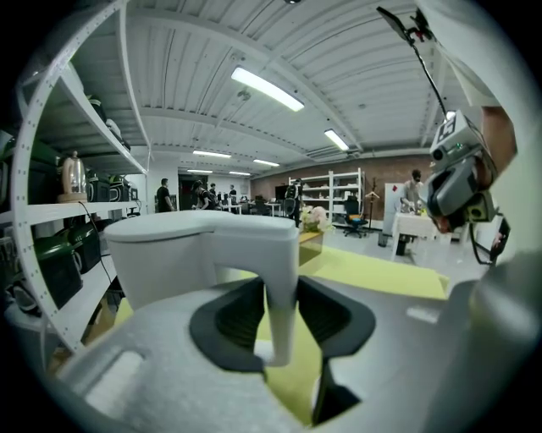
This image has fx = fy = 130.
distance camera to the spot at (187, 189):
198 in.
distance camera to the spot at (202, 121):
85 in.
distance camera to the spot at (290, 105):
64 in.
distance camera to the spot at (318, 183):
192 in.
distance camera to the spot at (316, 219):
21 in.
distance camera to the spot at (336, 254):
21 in.
